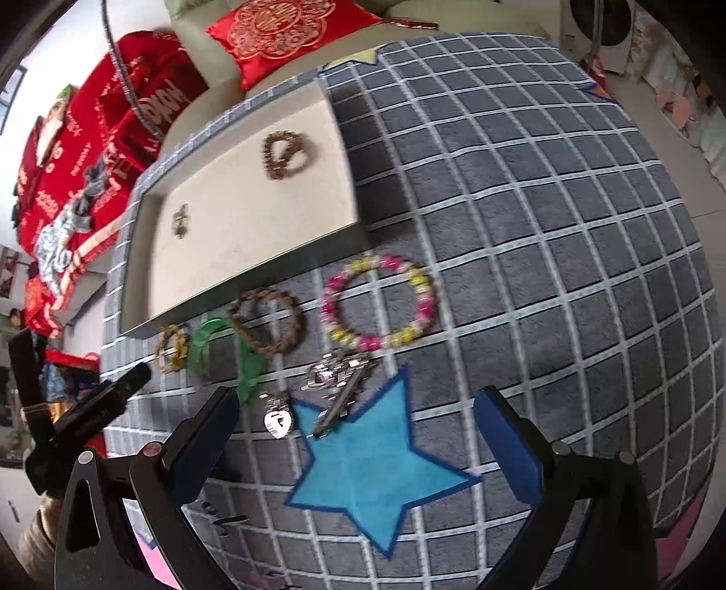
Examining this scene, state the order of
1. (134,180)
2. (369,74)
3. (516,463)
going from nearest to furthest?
(516,463)
(369,74)
(134,180)

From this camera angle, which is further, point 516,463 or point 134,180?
point 134,180

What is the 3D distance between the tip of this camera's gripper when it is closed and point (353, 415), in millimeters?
49

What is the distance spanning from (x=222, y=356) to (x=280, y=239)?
0.350 ft

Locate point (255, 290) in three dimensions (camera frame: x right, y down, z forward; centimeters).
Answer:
(-7.7, -1.5, 20.6)

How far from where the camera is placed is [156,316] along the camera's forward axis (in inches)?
8.15

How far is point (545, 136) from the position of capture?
0.524 feet

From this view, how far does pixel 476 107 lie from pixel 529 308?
18.7cm

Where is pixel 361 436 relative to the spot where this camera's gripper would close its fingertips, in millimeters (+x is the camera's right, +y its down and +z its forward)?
(3, 43, 33)

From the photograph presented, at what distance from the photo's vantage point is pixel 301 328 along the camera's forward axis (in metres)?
0.19

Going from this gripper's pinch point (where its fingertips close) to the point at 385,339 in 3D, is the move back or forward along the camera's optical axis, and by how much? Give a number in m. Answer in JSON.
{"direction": "forward", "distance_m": 0.041}

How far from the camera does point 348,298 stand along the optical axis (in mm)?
185

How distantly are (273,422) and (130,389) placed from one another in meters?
0.13

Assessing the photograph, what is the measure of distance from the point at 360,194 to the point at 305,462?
0.655ft

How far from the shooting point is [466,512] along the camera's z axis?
12.9cm

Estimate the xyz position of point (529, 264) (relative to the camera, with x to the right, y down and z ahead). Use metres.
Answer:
(0.109, -0.028, 0.150)

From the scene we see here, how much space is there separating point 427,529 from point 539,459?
0.413 ft

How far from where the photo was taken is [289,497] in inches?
6.58

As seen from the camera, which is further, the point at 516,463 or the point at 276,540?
the point at 276,540

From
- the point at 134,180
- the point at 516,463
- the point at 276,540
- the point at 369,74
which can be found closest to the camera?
the point at 516,463

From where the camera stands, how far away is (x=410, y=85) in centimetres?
21.5

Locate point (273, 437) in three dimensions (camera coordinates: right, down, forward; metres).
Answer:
(-0.060, 0.093, 0.181)

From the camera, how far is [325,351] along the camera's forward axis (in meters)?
0.18

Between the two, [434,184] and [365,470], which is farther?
[434,184]

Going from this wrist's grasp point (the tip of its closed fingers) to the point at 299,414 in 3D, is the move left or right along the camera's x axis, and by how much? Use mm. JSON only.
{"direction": "left", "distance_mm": 40}

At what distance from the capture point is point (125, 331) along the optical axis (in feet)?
0.74

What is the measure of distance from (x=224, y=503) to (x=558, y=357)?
28.1cm
